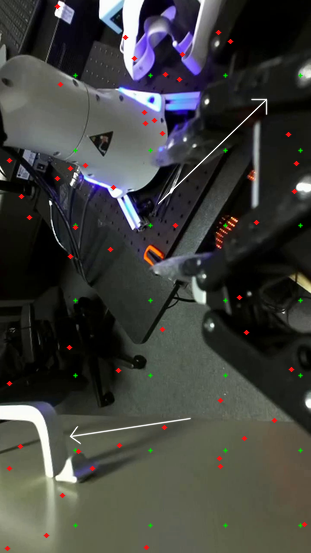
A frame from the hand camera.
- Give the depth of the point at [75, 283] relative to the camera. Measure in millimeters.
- 2055 mm
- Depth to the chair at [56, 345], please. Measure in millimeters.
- 1412 mm
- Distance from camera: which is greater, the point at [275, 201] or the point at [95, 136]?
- the point at [95, 136]
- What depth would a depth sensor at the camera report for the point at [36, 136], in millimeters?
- 399 mm
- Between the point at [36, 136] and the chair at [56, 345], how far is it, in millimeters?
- 1162 mm
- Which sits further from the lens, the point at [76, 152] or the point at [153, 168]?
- the point at [153, 168]
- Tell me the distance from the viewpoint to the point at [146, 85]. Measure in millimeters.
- 607 mm
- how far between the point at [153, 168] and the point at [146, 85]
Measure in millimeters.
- 198 mm
